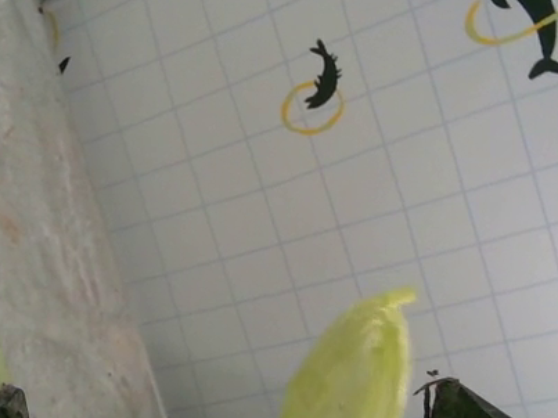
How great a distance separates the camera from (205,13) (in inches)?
28.49

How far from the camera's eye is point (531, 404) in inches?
27.30

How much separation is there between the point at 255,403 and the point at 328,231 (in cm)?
26.7

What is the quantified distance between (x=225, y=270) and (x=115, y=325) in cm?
17.2

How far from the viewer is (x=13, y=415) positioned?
8.2 centimetres

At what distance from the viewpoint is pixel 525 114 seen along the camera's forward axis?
2.177 feet

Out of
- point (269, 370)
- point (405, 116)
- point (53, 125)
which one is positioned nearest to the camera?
point (53, 125)

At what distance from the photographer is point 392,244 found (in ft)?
2.318

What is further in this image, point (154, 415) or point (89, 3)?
point (89, 3)

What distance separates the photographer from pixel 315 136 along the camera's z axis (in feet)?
2.337

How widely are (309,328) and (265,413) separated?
14.2cm

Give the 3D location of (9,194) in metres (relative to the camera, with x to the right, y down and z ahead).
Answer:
(-0.278, -0.015, 0.533)

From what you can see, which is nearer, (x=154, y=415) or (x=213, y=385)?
(x=154, y=415)

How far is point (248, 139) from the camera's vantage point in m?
0.729

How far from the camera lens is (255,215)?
29.01 inches

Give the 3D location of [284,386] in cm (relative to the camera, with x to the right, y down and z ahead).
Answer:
(0.7, 24.7, 75.1)

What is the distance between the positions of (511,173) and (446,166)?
73 mm

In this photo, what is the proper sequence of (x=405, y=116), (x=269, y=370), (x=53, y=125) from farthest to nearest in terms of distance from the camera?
1. (x=269, y=370)
2. (x=405, y=116)
3. (x=53, y=125)

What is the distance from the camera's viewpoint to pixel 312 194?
72.0 centimetres

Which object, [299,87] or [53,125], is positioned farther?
[299,87]

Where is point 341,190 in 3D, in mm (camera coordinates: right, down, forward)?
(79, -24, 713)

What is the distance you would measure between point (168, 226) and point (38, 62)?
274 millimetres

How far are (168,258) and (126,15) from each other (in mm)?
344
